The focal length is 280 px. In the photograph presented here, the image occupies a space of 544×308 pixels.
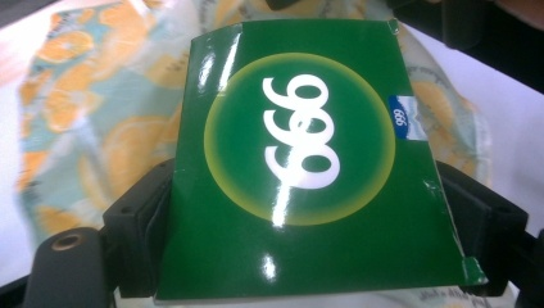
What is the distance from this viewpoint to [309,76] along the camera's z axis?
0.256 ft

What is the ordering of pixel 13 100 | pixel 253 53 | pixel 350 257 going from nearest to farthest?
pixel 350 257
pixel 253 53
pixel 13 100

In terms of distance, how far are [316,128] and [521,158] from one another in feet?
1.039

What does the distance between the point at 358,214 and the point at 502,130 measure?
32.1 cm

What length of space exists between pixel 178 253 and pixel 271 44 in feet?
0.205

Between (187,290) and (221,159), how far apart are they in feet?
0.102

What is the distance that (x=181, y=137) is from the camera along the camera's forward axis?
0.250 ft

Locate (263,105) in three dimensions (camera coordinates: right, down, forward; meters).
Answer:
(-0.002, -0.013, 0.075)

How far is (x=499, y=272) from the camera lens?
0.064 meters

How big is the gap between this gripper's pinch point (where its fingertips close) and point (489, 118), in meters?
0.291

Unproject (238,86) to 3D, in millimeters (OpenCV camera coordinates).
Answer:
(-10, -19, 78)

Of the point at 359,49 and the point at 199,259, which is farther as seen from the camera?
the point at 359,49

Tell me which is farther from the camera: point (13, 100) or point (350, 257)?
point (13, 100)

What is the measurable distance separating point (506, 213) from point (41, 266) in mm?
96

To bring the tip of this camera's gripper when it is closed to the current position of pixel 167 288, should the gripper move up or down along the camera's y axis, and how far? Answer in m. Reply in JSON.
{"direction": "down", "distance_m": 0.023}

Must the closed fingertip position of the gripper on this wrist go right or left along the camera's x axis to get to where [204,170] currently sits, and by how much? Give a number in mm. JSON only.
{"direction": "left", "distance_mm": 27}

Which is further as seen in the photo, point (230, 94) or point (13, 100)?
point (13, 100)

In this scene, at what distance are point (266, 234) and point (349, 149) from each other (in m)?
0.029

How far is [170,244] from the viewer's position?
0.216ft

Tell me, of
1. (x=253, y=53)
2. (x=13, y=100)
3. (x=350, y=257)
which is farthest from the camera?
(x=13, y=100)

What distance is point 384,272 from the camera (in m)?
0.060

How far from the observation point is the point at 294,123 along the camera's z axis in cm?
7.3

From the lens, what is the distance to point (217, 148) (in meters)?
0.073

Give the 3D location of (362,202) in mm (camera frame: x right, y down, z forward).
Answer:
(21, 11, 65)

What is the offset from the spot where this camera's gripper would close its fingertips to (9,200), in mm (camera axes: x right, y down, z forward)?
(-212, 28, 100)

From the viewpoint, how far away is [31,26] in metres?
0.323

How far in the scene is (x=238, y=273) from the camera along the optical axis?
6.1cm
